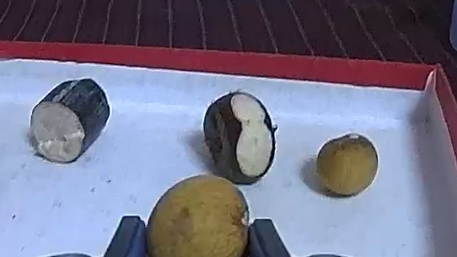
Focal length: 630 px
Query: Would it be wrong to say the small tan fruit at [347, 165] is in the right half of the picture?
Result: No.
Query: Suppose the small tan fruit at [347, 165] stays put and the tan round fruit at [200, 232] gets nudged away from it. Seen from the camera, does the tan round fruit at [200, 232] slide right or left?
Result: Left.
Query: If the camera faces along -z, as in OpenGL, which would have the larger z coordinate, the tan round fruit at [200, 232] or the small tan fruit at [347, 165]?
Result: The tan round fruit.
